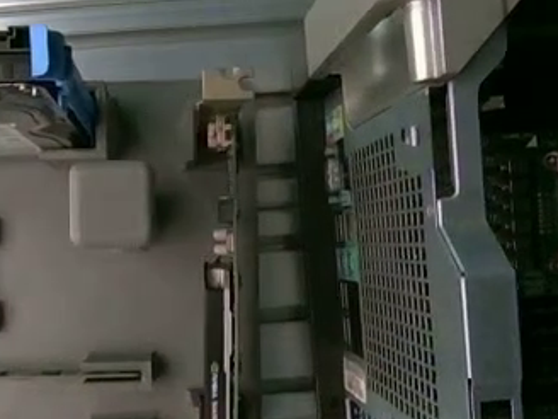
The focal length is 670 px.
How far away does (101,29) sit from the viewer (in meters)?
0.368

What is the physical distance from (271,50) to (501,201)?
0.148 meters

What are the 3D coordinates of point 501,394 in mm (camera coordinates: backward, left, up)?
(-216, -68, -57)

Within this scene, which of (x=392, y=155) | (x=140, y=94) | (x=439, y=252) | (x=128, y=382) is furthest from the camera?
(x=140, y=94)

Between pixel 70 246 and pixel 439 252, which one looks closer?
pixel 439 252

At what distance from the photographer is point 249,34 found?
1.248 feet

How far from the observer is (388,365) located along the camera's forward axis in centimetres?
29.1

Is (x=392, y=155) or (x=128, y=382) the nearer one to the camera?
(x=392, y=155)

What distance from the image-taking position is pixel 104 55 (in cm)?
36.7

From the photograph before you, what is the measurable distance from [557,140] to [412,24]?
0.622ft

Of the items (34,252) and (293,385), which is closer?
(34,252)

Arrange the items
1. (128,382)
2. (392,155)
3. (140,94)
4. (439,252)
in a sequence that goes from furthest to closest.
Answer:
(140,94)
(128,382)
(392,155)
(439,252)

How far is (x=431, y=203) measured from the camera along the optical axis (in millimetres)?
233

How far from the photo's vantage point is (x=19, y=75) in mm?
210

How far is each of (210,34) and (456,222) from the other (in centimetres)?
20.2

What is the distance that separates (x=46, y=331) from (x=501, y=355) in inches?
9.16

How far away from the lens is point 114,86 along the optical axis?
1.181ft

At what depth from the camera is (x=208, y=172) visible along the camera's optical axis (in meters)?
0.363

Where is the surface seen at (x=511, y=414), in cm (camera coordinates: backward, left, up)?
(-21.7, -7.1, -6.4)

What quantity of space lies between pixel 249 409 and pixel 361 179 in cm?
14.1

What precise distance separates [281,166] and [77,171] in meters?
0.172

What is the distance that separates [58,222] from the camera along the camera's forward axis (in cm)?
34.9

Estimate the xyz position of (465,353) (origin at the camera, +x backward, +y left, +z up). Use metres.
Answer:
(-0.216, -0.057, -0.045)
